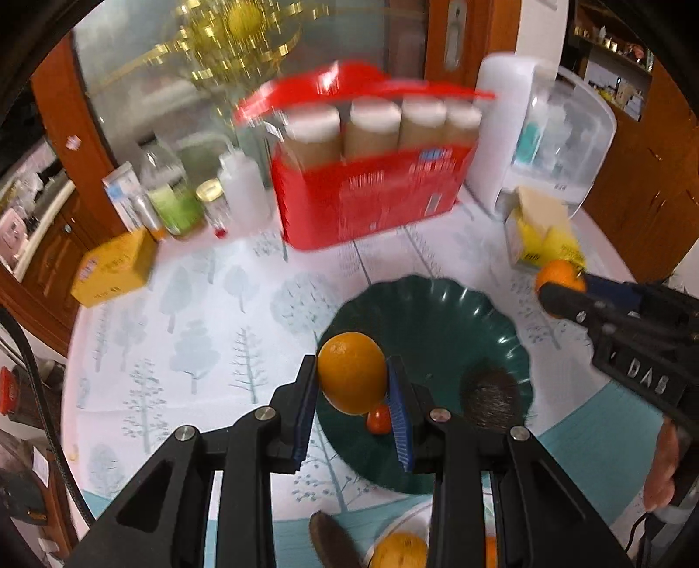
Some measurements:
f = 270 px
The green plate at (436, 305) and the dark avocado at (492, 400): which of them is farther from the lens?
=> The green plate sits farther back.
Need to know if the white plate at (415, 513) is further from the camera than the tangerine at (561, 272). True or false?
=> True.
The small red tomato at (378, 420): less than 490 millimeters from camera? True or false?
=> True.
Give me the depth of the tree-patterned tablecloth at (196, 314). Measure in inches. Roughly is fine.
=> 13 inches from the camera.
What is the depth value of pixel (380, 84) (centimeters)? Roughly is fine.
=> I'd estimate 22 centimeters.
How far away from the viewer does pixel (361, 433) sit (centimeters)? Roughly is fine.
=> 24 centimeters from the camera.
